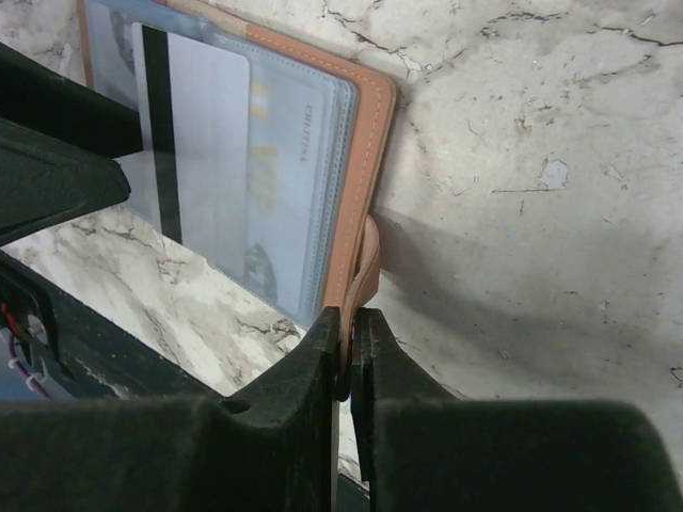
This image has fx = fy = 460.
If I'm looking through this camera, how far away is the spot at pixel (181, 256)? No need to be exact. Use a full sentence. Seen from the camera, the spot at pixel (181, 256) lies at a depth of 24 centimeters.
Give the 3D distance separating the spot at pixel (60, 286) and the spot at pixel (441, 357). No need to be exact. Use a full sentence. distance from the spot at pixel (60, 286) to the spot at pixel (441, 357) is roughly 32 centimeters
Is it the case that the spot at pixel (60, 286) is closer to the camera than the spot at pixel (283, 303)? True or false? false
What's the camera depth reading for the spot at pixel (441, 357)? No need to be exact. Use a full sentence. In this image, the depth of the spot at pixel (441, 357) is roughly 16 centimeters.
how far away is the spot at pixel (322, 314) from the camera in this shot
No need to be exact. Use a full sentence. The spot at pixel (322, 314) appears at a camera distance of 13 centimeters.
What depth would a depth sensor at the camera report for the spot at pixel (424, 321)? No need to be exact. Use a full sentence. Seen from the camera, the spot at pixel (424, 321) lies at a depth of 16 centimeters.
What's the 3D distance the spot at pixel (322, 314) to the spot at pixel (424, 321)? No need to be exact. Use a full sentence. A straight line from the spot at pixel (322, 314) to the spot at pixel (424, 321) would be 4 centimeters long.
